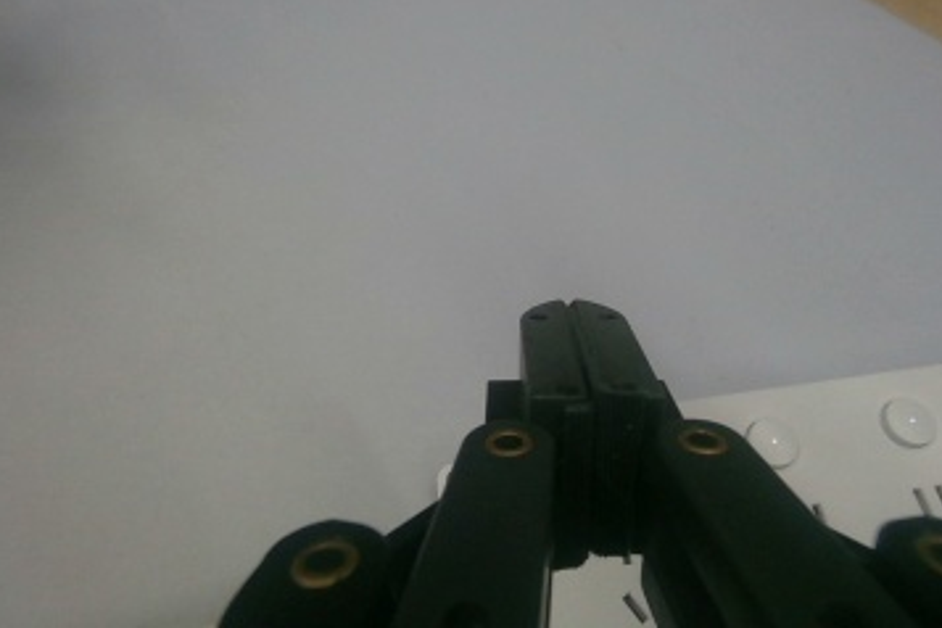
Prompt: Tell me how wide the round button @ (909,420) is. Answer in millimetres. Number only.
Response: 16

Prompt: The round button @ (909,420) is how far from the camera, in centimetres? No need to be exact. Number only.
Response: 16

